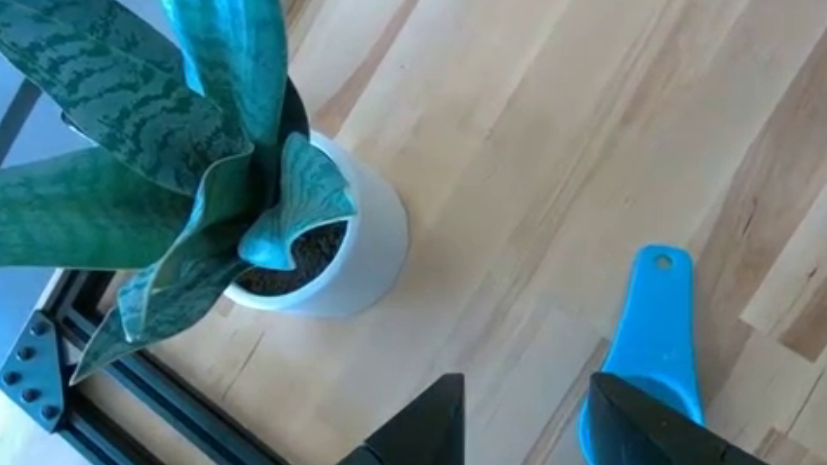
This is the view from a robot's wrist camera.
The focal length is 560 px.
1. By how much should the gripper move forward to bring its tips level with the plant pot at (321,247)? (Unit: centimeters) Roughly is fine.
~18 centimeters
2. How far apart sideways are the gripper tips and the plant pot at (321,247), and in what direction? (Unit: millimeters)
93 millimeters left
